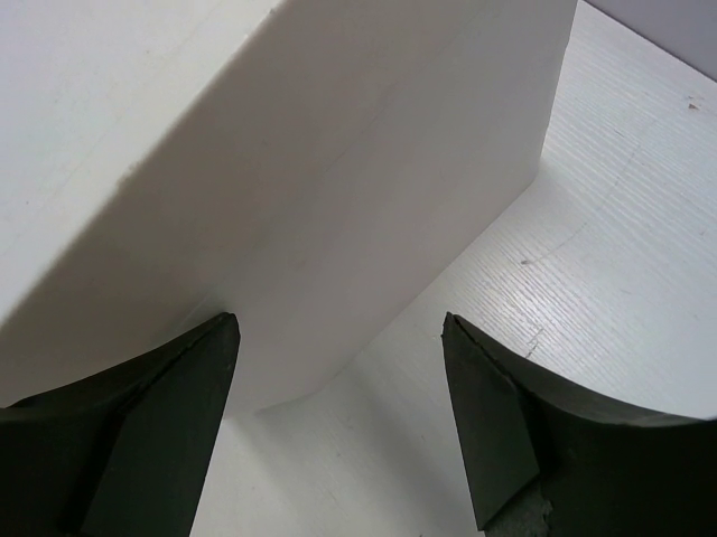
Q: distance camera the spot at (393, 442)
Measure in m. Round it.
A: Maybe 0.33 metres.
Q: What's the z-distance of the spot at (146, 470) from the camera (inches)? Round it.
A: Its depth is about 3 inches.
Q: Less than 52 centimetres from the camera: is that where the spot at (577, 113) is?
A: Yes
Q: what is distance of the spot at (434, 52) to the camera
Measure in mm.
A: It's about 124 millimetres away.
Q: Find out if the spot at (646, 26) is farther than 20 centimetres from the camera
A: Yes
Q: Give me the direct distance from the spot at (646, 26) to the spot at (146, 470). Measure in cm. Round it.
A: 40 centimetres or so.
